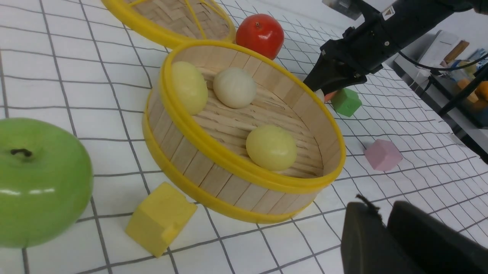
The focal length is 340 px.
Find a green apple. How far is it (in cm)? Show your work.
Pixel: (46, 173)
Edges: (46, 123), (46, 241)
Span in pixels = 241 − 123 = 118 px
Actual span ≈ 7.2 cm
Depth = focal length × actual span / span in pixels = 340 × 7.2 / 118 = 20.7 cm
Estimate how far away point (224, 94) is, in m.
0.386
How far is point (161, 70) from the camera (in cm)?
32.5
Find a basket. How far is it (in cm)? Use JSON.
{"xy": [195, 143], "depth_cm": 28.7}
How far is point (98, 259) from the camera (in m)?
0.240
